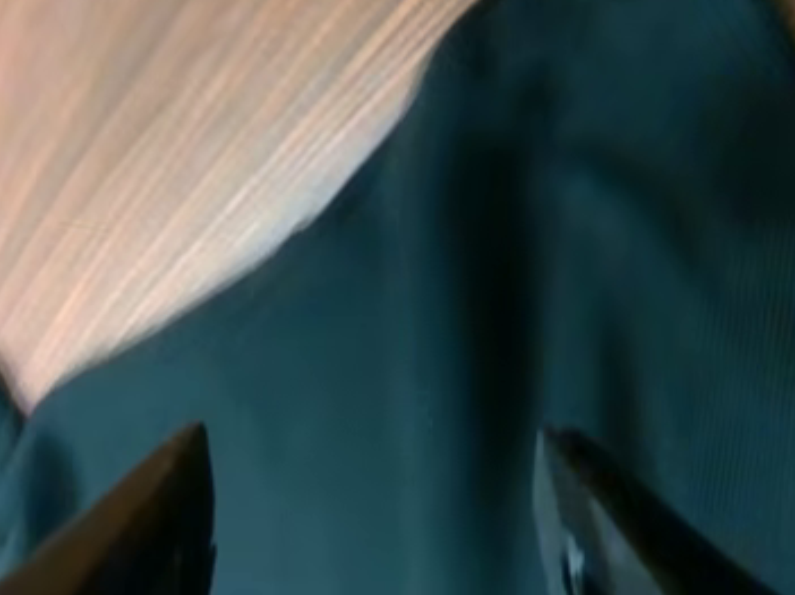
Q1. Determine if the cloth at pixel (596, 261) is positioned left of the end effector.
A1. No

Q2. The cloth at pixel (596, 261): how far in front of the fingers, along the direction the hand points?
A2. 41 millimetres

